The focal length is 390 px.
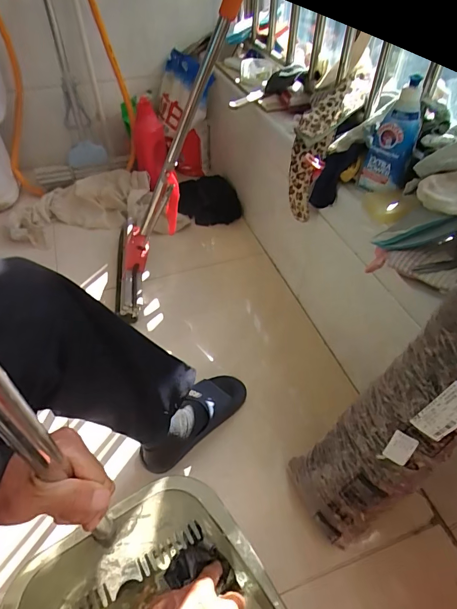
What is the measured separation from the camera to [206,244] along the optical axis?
1.184 meters

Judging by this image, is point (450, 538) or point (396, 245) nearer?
point (396, 245)

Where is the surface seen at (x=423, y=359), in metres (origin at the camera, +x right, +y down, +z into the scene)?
(0.240, 0.068, 0.475)

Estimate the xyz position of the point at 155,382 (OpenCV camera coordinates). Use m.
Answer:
(-0.112, 0.120, 0.589)

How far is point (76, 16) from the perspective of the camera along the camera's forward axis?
59.17 inches

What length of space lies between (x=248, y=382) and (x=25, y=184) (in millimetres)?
1058

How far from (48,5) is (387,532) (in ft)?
5.855

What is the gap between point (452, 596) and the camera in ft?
1.992

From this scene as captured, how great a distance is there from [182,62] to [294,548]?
1359 mm

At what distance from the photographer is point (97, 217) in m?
1.251

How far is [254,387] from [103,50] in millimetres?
1208

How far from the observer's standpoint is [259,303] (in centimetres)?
101.8

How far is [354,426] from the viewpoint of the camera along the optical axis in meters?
0.579

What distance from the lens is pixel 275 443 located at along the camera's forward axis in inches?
31.99

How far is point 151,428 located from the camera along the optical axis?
62.2 cm

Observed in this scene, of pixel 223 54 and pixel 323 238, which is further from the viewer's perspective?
pixel 223 54

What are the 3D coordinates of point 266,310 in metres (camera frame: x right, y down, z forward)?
(0.098, 0.016, 1.005)

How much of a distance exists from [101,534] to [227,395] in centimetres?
40.1

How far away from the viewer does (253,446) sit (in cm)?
80.9

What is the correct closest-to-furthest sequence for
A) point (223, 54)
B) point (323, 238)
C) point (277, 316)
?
point (323, 238), point (277, 316), point (223, 54)

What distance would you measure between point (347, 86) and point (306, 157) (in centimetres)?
17.0

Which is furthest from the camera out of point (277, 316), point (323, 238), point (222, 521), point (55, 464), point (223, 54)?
point (223, 54)

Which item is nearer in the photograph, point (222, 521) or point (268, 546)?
point (222, 521)
